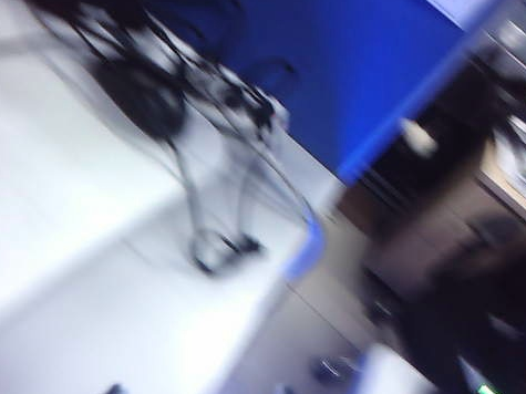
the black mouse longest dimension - 9.4cm
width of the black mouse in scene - 5.7cm
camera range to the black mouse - 44.8cm
